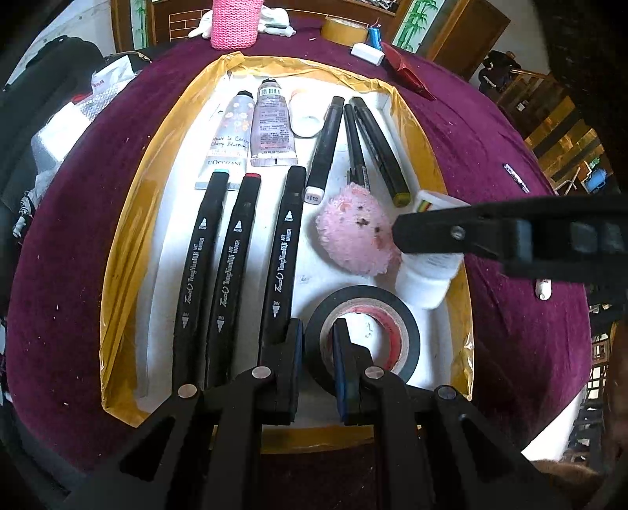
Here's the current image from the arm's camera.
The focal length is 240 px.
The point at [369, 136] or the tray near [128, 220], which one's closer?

tray near [128, 220]

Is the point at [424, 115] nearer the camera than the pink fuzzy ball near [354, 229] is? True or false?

false

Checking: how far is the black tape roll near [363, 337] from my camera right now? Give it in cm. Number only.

12.9

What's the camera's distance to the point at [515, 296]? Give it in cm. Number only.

19.3

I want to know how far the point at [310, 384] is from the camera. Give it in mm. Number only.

117

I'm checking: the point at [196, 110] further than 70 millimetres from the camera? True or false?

true

